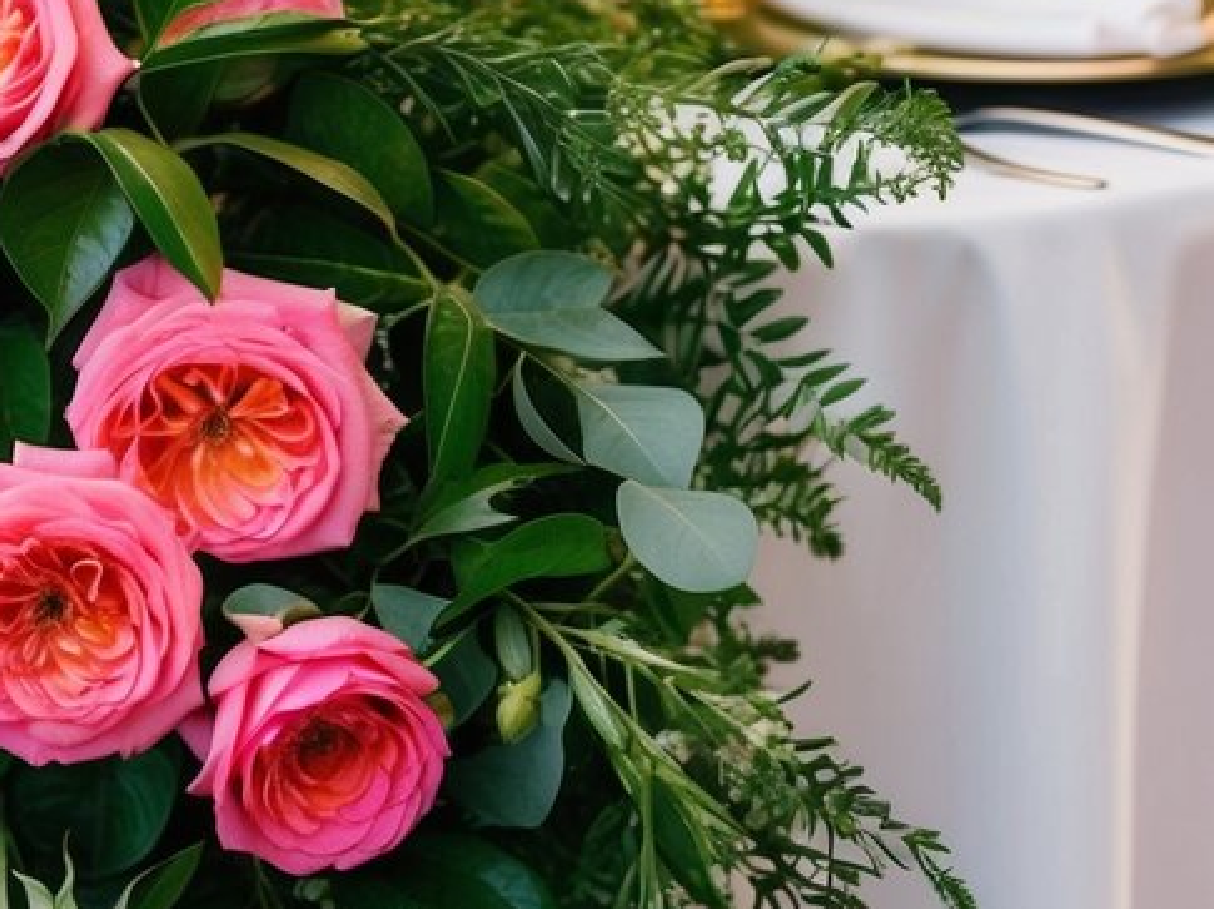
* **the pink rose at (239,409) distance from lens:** 1.40 m
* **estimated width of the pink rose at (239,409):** 0.09 m
